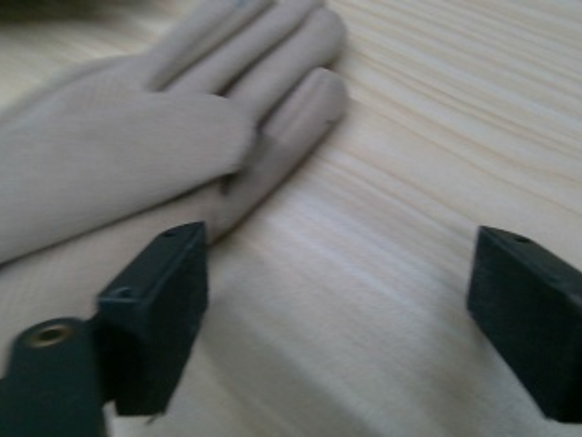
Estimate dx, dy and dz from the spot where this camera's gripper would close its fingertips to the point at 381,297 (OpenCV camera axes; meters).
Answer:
(0.014, 0.016, -0.002)

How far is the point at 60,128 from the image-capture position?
9.8 centimetres

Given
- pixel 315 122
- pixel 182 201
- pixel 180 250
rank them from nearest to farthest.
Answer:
pixel 180 250
pixel 182 201
pixel 315 122

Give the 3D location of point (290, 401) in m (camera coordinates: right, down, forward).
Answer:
(0.000, 0.046, 0.098)

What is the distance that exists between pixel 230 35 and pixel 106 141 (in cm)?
6.6

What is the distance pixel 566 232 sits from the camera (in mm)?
118

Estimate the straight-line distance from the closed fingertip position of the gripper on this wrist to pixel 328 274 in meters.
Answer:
0.01

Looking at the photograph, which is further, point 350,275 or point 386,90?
point 386,90

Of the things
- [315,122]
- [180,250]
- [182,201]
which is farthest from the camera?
[315,122]

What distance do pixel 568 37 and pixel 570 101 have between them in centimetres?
3.4

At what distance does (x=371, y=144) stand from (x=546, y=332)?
0.272 ft

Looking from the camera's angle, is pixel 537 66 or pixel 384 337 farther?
pixel 537 66

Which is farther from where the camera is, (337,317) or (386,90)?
(386,90)

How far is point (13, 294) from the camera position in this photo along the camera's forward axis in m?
0.09

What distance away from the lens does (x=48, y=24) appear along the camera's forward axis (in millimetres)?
165

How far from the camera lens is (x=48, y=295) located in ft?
0.28

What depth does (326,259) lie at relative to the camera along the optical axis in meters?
0.12

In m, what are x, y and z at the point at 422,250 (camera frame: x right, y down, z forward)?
(0.039, 0.009, 0.117)

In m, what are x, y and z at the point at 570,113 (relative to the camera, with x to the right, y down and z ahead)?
(0.100, -0.038, 0.138)

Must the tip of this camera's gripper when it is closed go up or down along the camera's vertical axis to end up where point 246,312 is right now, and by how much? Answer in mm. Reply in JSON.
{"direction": "down", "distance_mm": 20}

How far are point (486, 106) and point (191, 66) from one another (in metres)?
0.10

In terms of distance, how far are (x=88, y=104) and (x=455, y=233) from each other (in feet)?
0.37

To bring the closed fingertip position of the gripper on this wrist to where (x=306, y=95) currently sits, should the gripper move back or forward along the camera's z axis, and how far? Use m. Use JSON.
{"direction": "forward", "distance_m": 0.025}

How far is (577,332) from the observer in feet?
0.20

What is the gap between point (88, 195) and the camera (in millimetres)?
93

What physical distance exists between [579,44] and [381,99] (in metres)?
0.09

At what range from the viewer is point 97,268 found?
0.09 m
